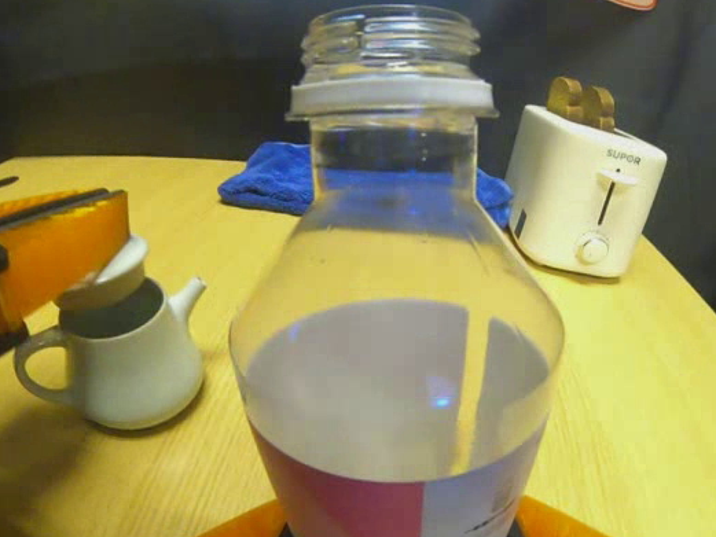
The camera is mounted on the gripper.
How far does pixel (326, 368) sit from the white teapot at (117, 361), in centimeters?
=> 17.2 cm.
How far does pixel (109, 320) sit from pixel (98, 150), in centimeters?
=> 59.9 cm.
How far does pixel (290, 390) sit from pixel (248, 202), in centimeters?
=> 43.0 cm.
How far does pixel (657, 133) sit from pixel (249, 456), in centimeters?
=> 66.1 cm.
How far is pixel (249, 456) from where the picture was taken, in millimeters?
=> 198 mm.
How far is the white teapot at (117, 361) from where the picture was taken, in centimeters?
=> 19.0 cm.
